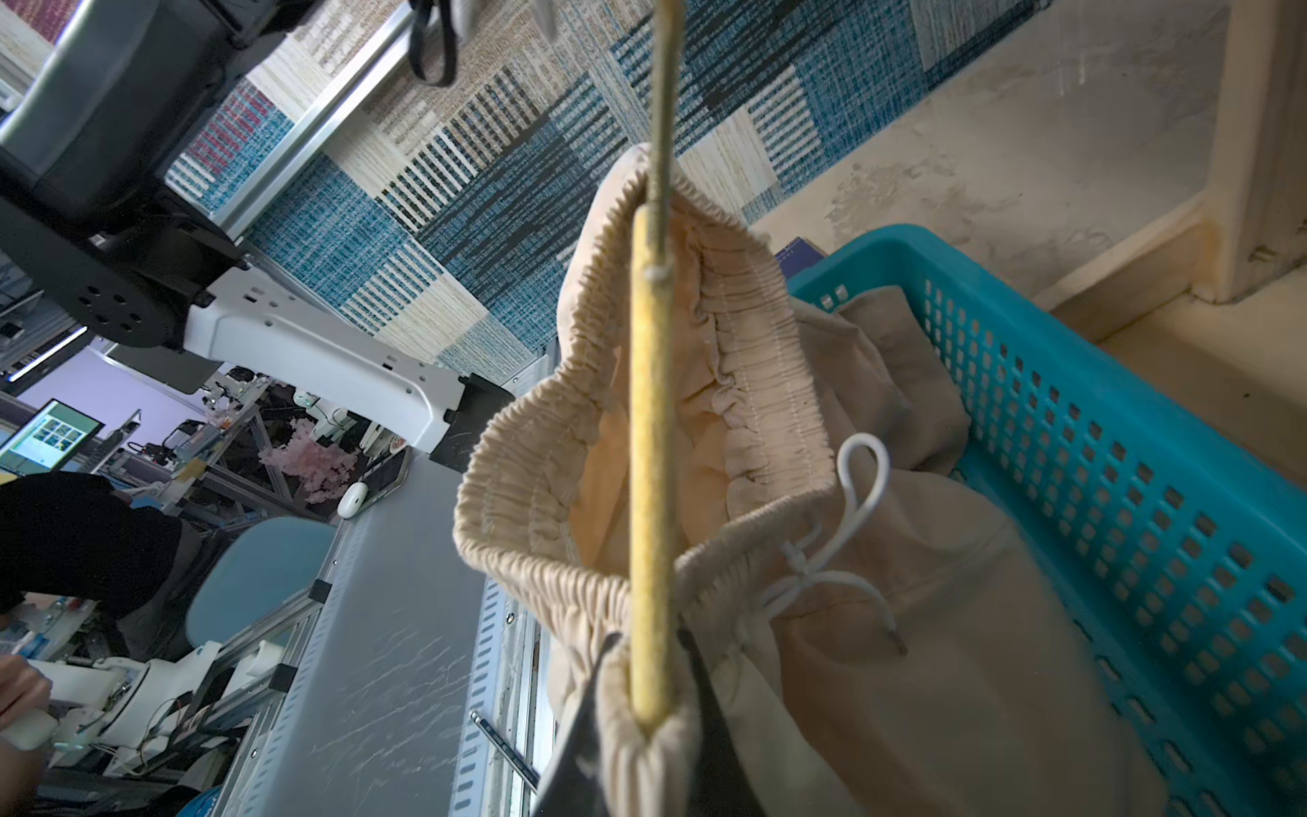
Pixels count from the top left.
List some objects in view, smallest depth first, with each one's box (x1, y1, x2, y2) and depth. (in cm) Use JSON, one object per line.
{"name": "white computer mouse", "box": [337, 481, 368, 519], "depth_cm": 82.4}
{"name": "blue chair", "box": [186, 517, 336, 645], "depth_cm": 126.5}

